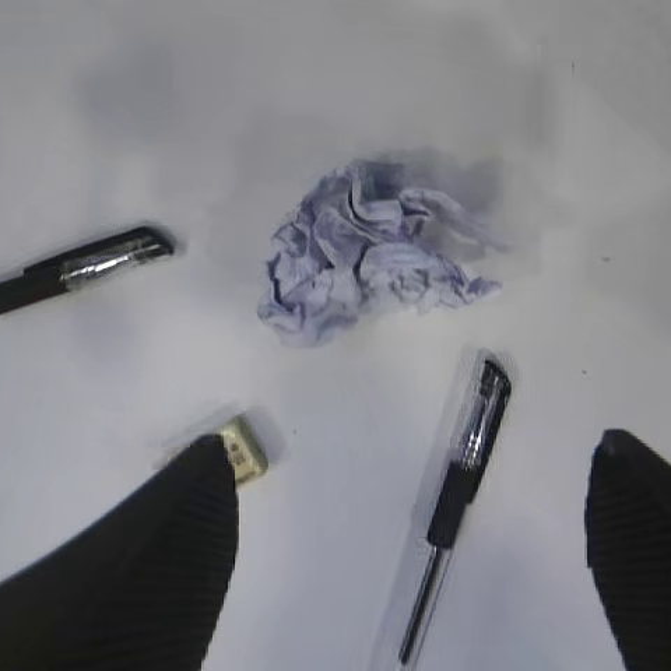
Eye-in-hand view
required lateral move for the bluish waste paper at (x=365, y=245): Left.
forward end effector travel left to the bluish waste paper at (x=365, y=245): 9.7cm.
